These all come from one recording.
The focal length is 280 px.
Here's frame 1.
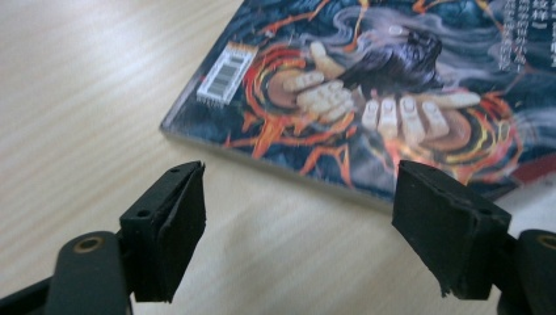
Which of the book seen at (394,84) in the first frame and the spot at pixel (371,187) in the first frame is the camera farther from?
the book seen at (394,84) in the first frame
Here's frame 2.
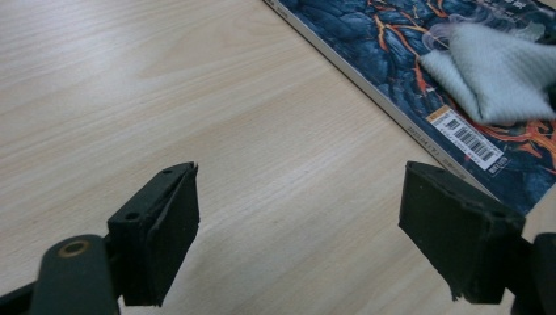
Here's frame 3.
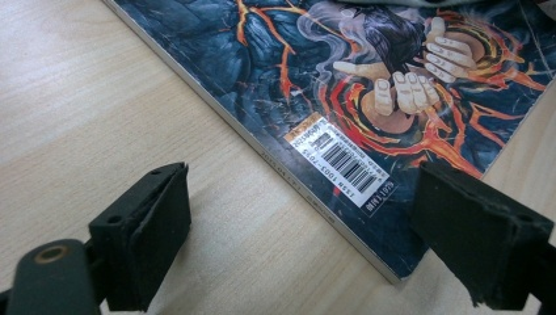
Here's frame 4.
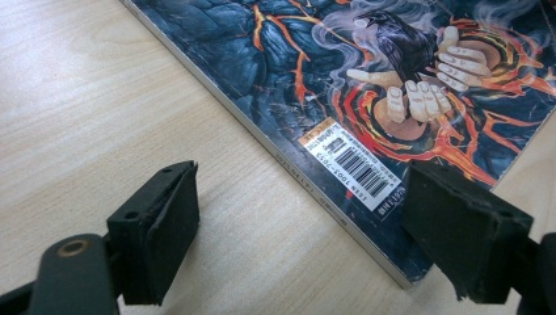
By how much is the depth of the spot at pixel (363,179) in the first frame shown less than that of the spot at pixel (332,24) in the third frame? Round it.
3 cm
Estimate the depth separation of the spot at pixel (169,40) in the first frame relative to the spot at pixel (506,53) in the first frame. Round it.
4 cm
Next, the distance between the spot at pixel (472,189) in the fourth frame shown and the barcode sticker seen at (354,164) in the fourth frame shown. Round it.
5 cm
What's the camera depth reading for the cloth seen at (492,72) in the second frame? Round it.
17 cm
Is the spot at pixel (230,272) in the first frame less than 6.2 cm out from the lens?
no
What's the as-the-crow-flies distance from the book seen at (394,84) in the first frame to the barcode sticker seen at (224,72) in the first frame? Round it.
9 cm
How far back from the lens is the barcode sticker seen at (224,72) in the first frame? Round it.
15 cm
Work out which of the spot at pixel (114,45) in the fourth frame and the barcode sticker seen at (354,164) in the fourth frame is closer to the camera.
the barcode sticker seen at (354,164) in the fourth frame
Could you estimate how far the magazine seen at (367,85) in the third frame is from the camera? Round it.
13 cm
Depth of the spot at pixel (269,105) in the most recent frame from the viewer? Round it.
12 cm
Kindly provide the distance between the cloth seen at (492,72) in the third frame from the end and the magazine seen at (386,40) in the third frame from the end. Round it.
7 cm
